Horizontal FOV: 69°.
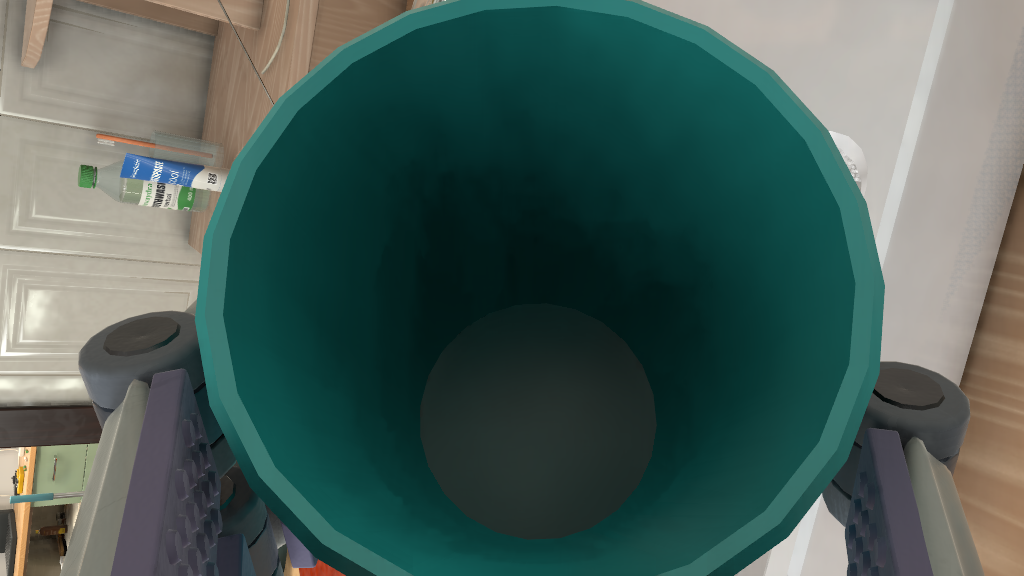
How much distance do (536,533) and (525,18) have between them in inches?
4.34

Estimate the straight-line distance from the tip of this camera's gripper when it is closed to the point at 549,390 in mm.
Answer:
43

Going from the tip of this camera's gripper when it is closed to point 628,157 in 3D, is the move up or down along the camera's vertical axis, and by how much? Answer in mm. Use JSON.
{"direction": "up", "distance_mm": 28}

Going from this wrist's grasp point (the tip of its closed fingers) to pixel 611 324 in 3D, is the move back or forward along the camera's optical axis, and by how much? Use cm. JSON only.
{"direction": "forward", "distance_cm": 4.2}

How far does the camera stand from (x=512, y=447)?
6.63 inches

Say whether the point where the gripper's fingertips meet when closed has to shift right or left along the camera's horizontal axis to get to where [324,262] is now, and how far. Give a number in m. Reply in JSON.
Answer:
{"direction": "left", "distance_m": 0.031}

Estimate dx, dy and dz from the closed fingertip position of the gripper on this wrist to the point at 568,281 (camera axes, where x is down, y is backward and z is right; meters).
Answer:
(-0.009, -0.033, 0.009)

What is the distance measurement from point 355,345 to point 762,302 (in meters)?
0.065

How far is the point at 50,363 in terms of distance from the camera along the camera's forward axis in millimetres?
1254

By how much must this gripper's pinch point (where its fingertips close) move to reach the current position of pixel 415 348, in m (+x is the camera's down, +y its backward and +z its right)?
(0.005, -0.027, -0.024)

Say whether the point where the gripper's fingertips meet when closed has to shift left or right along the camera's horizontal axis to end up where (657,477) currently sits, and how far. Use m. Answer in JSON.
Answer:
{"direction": "right", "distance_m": 0.025}

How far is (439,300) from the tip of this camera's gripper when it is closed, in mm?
31

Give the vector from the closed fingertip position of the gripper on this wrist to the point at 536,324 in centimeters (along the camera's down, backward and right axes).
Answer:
(0.1, -4.5, 0.2)

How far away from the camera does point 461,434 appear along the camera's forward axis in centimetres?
17.0

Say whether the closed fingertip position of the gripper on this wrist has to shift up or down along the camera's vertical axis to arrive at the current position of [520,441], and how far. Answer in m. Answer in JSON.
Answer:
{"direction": "down", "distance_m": 0.027}

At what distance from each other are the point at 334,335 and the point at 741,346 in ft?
0.205

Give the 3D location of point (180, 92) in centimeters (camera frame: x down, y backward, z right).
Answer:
(-33.3, -127.4, -56.4)

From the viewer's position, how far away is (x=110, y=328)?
9.3 centimetres

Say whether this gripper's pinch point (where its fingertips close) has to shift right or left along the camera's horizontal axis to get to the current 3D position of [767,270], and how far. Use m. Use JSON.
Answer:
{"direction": "right", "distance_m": 0.031}

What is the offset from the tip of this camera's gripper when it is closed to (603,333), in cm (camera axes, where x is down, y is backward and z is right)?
(0.3, -4.4, 1.8)
